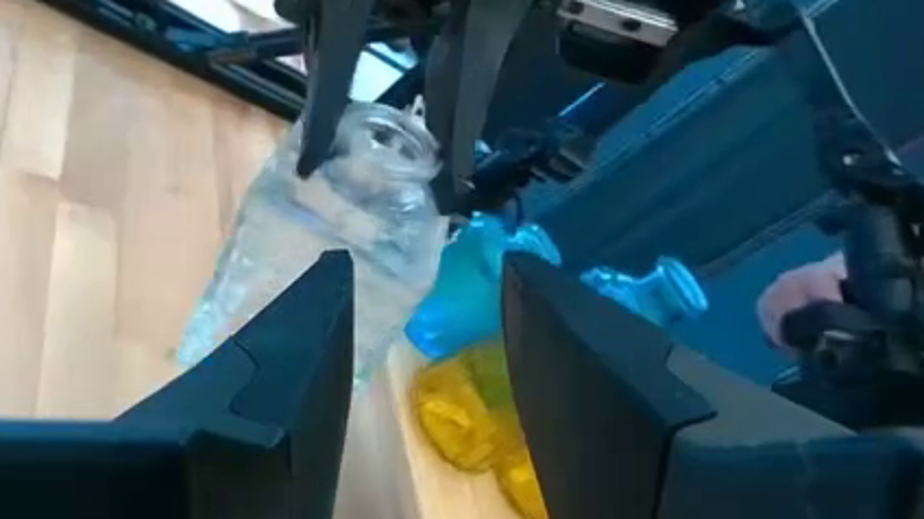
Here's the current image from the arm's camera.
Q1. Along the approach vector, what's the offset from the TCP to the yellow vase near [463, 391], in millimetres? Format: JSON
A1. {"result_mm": 226}

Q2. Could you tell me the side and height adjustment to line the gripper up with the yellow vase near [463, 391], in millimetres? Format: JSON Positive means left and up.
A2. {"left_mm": -46, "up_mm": -200}

